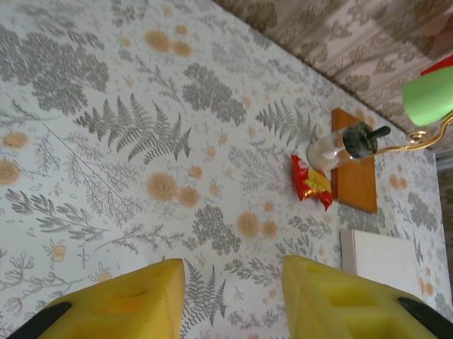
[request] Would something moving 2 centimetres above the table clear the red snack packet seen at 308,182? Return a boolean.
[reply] false
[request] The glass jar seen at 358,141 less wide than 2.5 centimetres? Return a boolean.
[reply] false
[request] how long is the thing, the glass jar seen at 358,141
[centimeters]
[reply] That's around 15.0 centimetres.
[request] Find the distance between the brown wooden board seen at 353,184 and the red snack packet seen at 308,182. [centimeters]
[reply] Roughly 14.6 centimetres.
